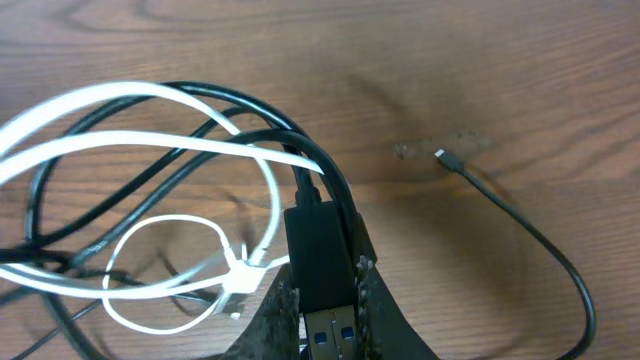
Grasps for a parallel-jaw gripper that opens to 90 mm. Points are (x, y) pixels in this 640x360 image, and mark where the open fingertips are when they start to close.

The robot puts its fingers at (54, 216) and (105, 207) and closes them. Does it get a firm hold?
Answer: No

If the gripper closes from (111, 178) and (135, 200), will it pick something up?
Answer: No

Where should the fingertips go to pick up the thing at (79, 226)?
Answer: [[75, 211], [98, 236]]

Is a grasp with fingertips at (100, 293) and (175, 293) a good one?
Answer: Yes

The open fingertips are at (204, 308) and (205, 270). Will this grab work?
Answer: No

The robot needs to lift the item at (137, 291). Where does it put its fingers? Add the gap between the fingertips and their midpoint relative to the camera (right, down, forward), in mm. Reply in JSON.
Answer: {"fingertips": [[138, 312], [142, 273]], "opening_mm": 29, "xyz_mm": [-138, 89, 252]}

